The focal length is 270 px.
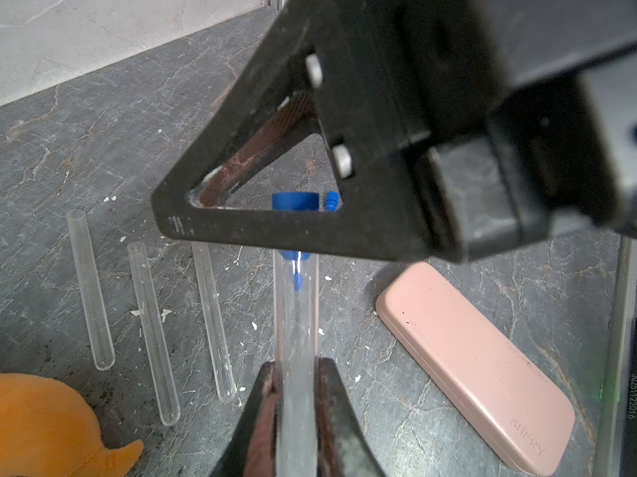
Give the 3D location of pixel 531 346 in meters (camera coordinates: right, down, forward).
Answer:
(0.211, 0.100, 0.290)

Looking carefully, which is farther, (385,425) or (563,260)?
(563,260)

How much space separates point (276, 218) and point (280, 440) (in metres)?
0.065

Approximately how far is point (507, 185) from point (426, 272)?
23.8 cm

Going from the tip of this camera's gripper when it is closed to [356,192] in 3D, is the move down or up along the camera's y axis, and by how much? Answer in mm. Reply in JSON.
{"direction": "up", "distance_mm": 56}

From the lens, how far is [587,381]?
284mm

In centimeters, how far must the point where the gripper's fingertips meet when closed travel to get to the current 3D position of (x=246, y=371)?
15.4

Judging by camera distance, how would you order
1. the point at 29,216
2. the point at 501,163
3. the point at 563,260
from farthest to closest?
the point at 563,260, the point at 29,216, the point at 501,163

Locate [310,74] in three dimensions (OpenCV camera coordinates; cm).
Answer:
(-0.2, -3.7, 6.2)

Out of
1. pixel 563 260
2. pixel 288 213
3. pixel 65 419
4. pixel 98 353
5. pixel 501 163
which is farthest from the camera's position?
pixel 563 260

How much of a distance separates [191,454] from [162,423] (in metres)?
0.031

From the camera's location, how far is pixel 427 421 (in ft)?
0.783

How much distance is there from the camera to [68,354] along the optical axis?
0.206 m

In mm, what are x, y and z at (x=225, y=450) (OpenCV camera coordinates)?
(-21, 45, 61)

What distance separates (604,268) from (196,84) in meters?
0.590

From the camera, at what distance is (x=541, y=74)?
0.127 feet

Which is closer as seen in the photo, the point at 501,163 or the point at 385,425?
the point at 501,163

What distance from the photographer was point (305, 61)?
63 mm

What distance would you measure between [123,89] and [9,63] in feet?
0.405

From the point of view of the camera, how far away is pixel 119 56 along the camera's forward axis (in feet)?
1.270

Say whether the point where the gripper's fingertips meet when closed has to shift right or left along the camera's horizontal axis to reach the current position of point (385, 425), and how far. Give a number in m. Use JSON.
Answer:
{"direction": "right", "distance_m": 0.061}

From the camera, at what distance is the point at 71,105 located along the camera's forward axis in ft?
1.062

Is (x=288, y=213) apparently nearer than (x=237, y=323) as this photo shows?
Yes

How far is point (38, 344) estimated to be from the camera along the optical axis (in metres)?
0.205

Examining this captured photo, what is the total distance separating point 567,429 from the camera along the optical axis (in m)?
0.229

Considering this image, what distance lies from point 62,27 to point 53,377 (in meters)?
0.412

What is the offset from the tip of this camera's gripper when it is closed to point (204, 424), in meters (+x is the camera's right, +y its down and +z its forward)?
(-0.081, 0.088, 0.109)
